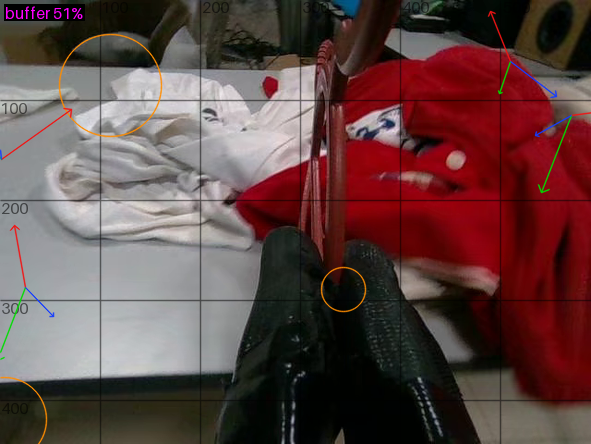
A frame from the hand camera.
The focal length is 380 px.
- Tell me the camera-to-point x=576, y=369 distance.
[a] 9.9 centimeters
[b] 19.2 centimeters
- [b]
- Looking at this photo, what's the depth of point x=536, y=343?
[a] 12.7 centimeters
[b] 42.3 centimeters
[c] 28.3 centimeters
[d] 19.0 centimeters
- [d]
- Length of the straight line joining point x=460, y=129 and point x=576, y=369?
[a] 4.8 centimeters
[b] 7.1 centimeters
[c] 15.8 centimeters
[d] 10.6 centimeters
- [c]
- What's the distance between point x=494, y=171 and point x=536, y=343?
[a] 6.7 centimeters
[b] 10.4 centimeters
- [b]
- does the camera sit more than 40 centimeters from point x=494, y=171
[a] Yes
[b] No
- [b]
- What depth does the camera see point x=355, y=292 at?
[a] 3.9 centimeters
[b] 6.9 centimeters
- [b]
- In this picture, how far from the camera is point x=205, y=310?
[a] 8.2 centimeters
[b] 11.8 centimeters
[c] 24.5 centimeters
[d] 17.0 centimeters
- [c]
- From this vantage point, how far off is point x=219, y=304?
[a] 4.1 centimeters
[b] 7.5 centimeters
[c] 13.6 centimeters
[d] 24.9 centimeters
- [d]
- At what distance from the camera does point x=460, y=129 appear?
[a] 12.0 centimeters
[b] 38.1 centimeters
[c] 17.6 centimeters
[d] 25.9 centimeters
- [d]
